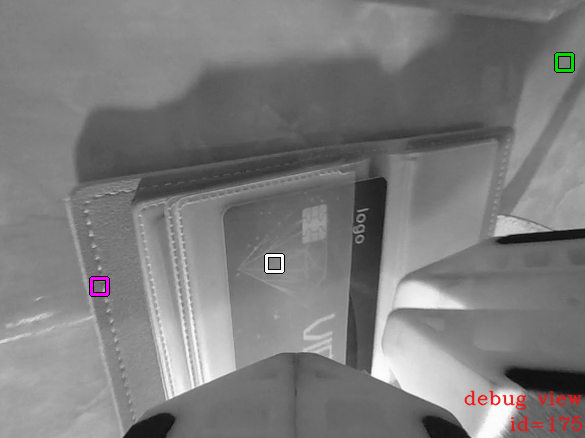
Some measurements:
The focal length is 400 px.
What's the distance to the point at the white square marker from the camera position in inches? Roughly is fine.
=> 4 inches
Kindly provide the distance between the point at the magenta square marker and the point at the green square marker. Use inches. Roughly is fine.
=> 8 inches
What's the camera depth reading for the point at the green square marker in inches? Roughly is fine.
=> 7 inches
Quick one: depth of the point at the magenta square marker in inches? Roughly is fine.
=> 4 inches
